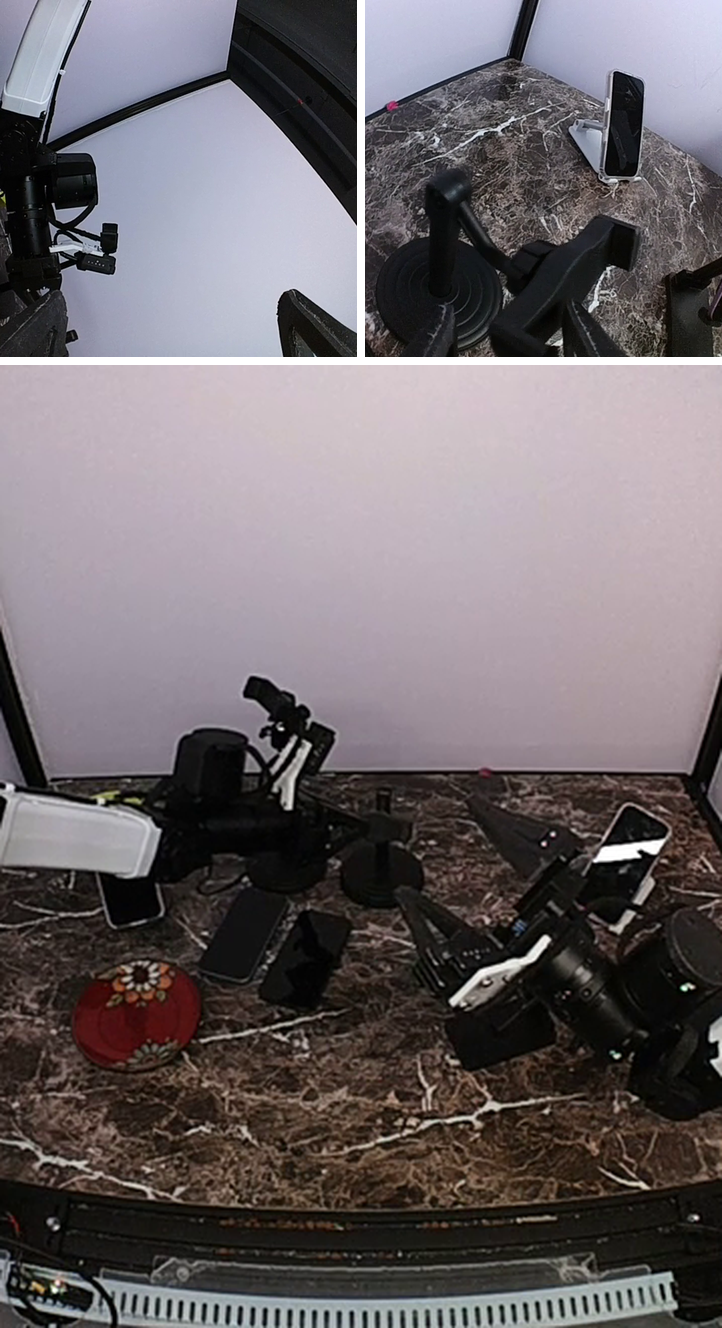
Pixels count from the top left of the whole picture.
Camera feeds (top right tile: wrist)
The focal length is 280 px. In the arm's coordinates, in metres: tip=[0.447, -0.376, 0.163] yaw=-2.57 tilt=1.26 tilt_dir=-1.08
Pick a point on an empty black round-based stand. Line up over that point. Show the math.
Empty black round-based stand: at (438, 292)
Going straight down, the gripper lands at: (510, 317)
Offset right in the image ≈ -0.032 m
Offset up in the image ≈ 0.052 m
Image right, in the arm's axes = (cos(yaw), sin(yaw)) = (cos(-2.57), sin(-2.57)) = (-0.841, -0.541)
Image up, in the arm's axes = (-sin(yaw), cos(yaw)) = (0.541, -0.841)
Move = offset right × image right + offset up × image up = -0.032 × (-0.841, -0.541) + 0.052 × (0.541, -0.841) = (0.055, -0.026) m
Target = tip + move = (0.447, -0.376) + (0.055, -0.026) = (0.502, -0.402) m
Distance to move = √(0.055² + (-0.026)²) = 0.061 m
Already lined up (within 0.02 m)? 0.061 ≥ 0.02, so no
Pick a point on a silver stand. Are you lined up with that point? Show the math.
Silver stand: at (586, 139)
Going straight down, the gripper lands at: (510, 317)
Offset right in the image ≈ 0.161 m
Offset up in the image ≈ 0.327 m
Image right, in the arm's axes = (cos(yaw), sin(yaw)) = (cos(-2.57), sin(-2.57)) = (-0.841, -0.541)
Image up, in the arm's axes = (-sin(yaw), cos(yaw)) = (0.541, -0.841)
Move = offset right × image right + offset up × image up = 0.161 × (-0.841, -0.541) + 0.327 × (0.541, -0.841) = (0.042, -0.362) m
Target = tip + move = (0.447, -0.376) + (0.042, -0.362) = (0.489, -0.738) m
Distance to move = √(0.042² + (-0.362)²) = 0.364 m
Lined up (within 0.02 m)? 0.364 ≥ 0.02, so no
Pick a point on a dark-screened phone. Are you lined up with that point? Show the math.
Dark-screened phone: at (623, 125)
Going straight down, the gripper lands at: (510, 317)
Offset right in the image ≈ 0.179 m
Offset up in the image ≈ 0.274 m
Image right, in the arm's axes = (cos(yaw), sin(yaw)) = (cos(-2.57), sin(-2.57)) = (-0.841, -0.541)
Image up, in the arm's axes = (-sin(yaw), cos(yaw)) = (0.541, -0.841)
Move = offset right × image right + offset up × image up = 0.179 × (-0.841, -0.541) + 0.274 × (0.541, -0.841) = (-0.002, -0.327) m
Target = tip + move = (0.447, -0.376) + (-0.002, -0.327) = (0.445, -0.703) m
Distance to move = √((-0.002)² + (-0.327)²) = 0.327 m
Lined up (within 0.02 m)? 0.327 ≥ 0.02, so no
